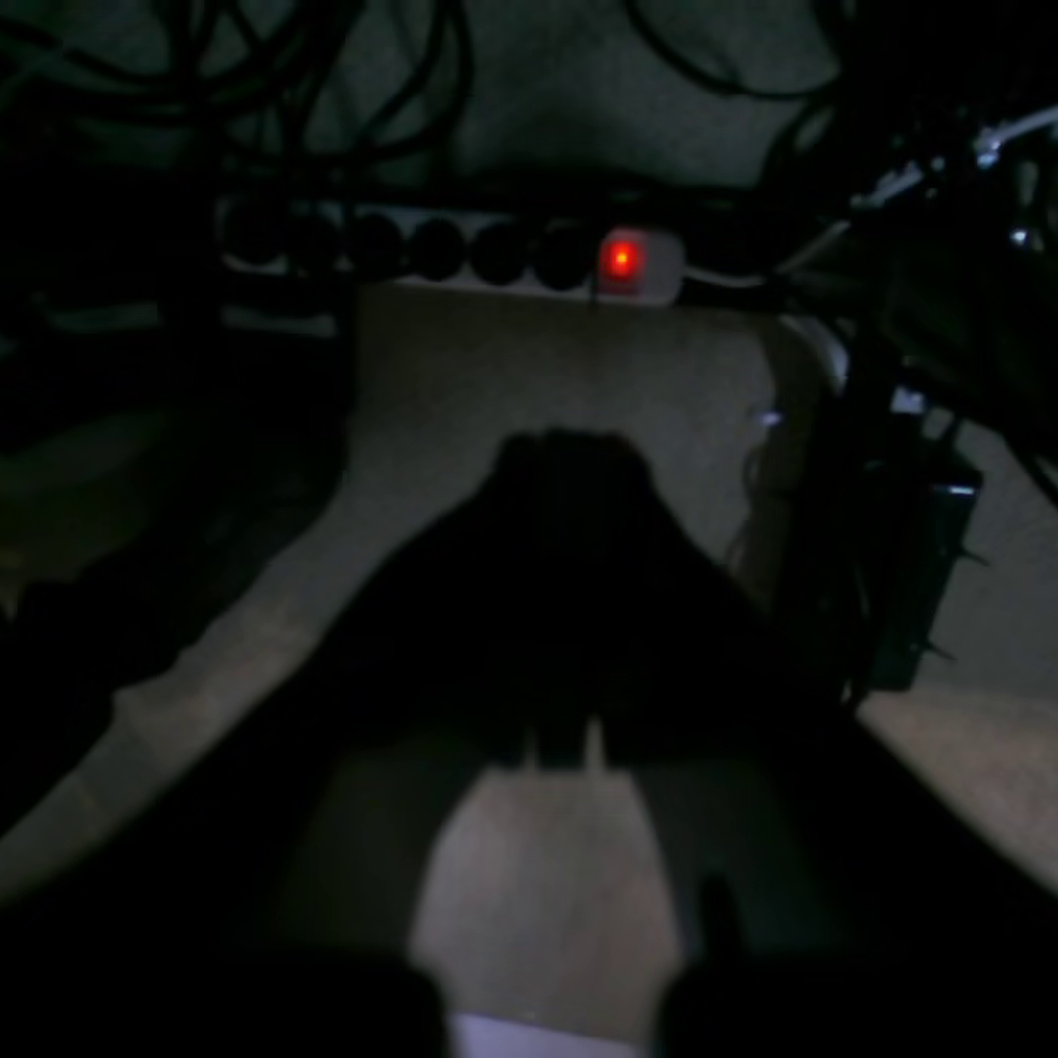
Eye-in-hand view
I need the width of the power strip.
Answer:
5.0 cm.
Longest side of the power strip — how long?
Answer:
31.1 cm.
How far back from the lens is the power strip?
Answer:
52.8 cm.
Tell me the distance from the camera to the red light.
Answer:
51.9 cm.
